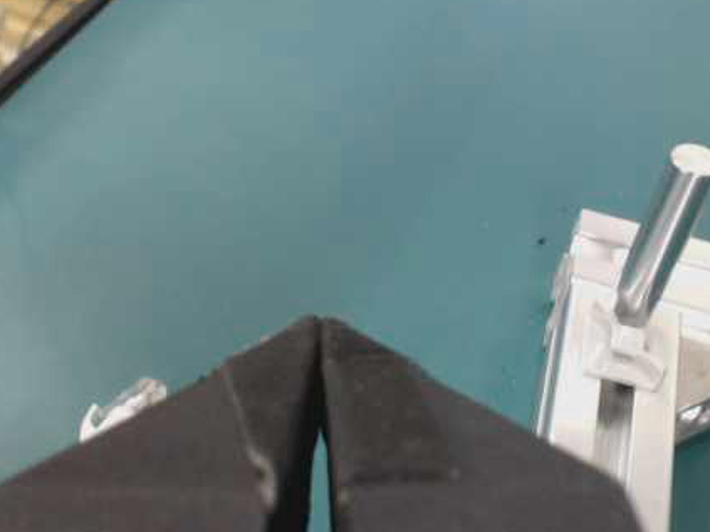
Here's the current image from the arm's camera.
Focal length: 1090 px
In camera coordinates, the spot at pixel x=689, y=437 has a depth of 0.293 m.
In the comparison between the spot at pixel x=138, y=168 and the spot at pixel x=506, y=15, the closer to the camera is the spot at pixel x=138, y=168.
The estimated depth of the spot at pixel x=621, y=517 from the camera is 0.083 m.
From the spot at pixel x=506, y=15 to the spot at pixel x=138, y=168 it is 0.171 m.
